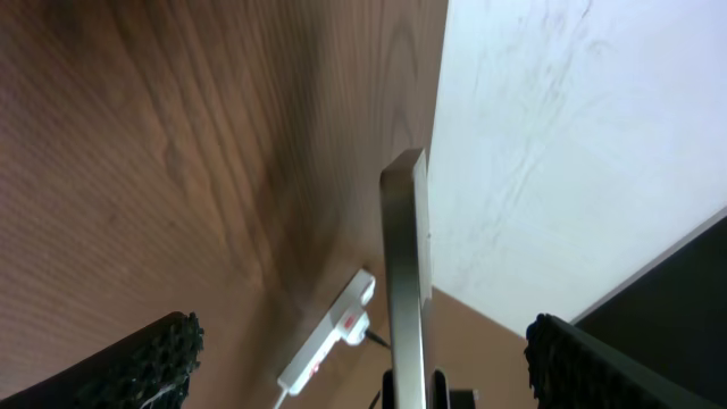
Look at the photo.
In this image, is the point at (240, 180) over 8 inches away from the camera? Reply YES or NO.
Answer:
YES.
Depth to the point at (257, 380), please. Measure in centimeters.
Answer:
46.0 centimeters.
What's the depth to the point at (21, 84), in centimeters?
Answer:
13.7 centimeters.
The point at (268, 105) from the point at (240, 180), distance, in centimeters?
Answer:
5.6 centimeters.
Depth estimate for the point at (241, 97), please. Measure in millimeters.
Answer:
228 millimeters.
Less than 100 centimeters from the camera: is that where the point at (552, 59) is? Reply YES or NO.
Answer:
YES.
